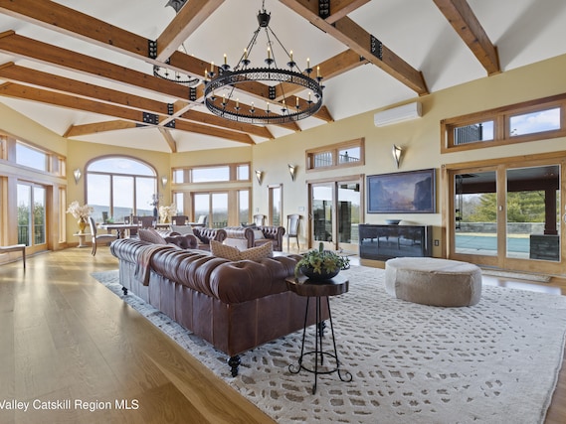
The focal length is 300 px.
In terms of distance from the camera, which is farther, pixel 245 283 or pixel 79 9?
pixel 79 9

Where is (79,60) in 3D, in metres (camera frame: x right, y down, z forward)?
(-3.38, -2.52, 4.88)

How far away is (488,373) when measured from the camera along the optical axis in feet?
6.95

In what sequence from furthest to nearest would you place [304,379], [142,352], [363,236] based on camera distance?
[363,236] > [142,352] > [304,379]

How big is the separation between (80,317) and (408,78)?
6.39 metres

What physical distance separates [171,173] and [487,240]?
1006cm

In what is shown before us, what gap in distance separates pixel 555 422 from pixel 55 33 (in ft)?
22.5

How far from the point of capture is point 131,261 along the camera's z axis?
3542 mm

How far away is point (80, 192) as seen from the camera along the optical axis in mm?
9481

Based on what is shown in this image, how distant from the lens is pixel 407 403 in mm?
1775

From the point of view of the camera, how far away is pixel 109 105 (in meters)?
7.41

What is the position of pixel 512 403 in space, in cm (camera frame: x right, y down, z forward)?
(131, 110, 179)

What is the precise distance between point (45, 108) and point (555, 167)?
11.1 meters

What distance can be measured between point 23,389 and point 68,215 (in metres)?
9.02

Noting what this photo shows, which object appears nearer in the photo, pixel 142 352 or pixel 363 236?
pixel 142 352

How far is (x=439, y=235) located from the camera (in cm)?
628

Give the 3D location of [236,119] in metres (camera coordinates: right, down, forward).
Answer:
(-0.78, -1.53, 4.98)

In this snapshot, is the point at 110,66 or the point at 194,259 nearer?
the point at 194,259

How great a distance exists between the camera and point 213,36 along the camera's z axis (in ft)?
18.2

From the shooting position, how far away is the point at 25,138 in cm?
730

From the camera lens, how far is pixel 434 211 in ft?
20.9

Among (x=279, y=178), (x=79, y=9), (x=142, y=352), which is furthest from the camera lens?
(x=279, y=178)

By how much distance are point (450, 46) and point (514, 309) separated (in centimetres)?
466
